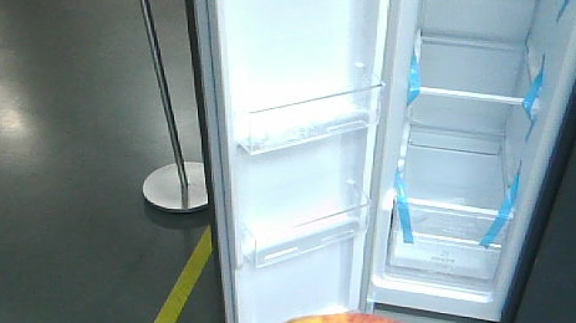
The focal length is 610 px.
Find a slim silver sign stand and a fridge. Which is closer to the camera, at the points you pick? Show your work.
Slim silver sign stand: pixel (173, 188), depth ≈ 208.1 cm
Fridge: pixel (394, 95), depth ≈ 127.1 cm
Compare the depths: 127.1 < 208.1
Closer: fridge
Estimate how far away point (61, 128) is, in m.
2.420
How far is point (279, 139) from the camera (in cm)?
109.3
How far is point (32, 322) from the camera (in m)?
1.638
